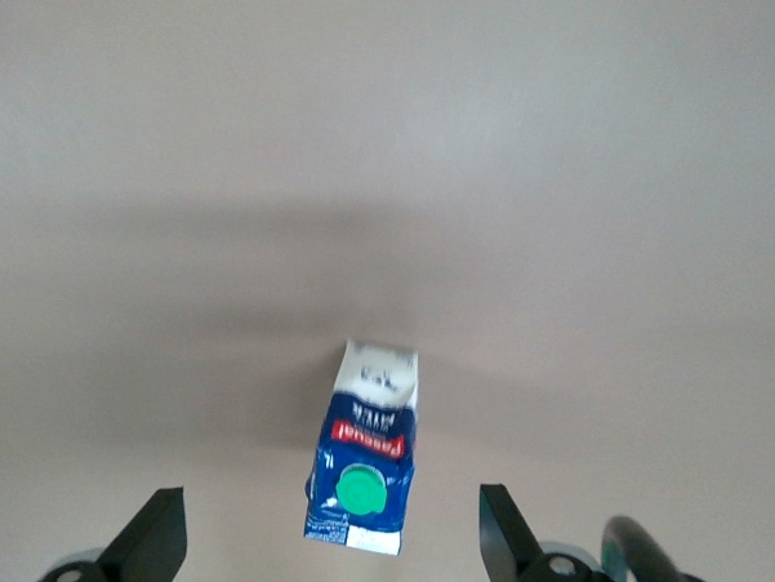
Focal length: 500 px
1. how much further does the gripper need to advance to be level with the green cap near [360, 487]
Estimated 17.3 cm.
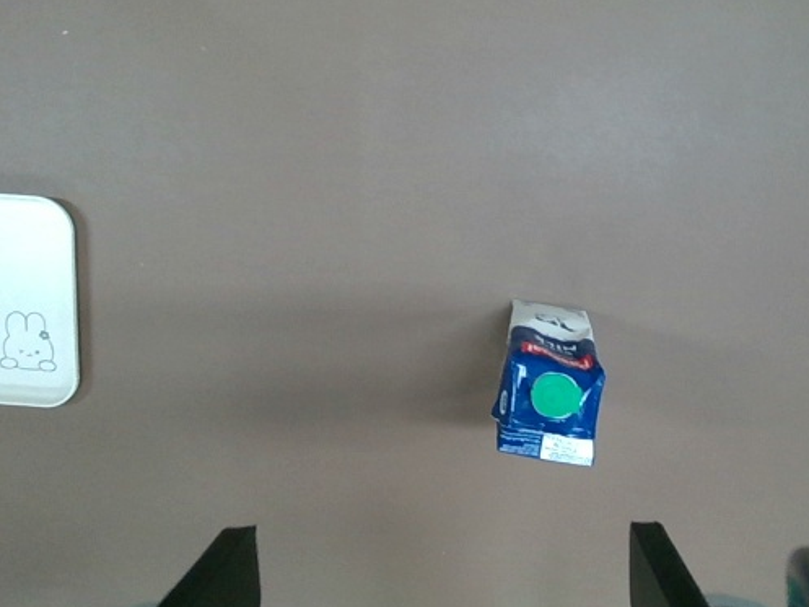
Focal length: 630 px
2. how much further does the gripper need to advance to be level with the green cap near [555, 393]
Estimated 28.2 cm.
